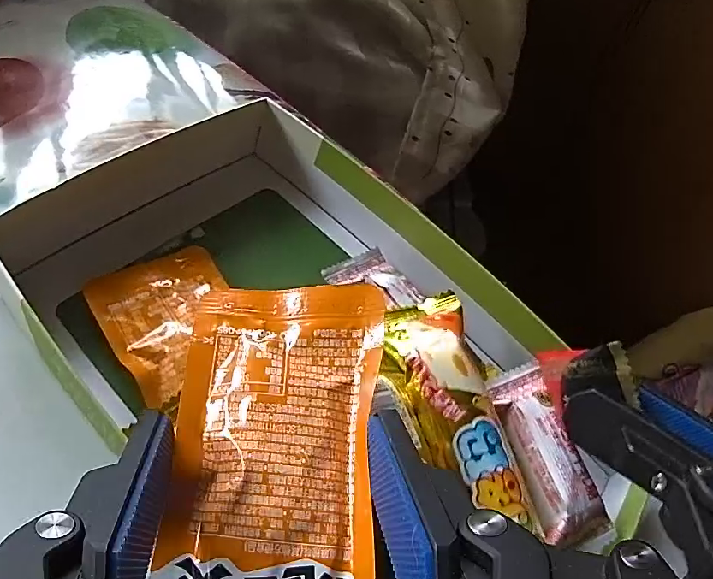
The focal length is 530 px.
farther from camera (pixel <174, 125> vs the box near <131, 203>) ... pixel <174, 125>
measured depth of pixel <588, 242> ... 87.4 cm
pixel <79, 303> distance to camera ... 18.1 cm
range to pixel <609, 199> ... 81.8 cm
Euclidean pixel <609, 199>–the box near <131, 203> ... 81.6 cm
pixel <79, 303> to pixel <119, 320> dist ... 2.1 cm
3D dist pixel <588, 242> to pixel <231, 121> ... 80.0 cm
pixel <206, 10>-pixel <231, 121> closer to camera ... pixel <231, 121>
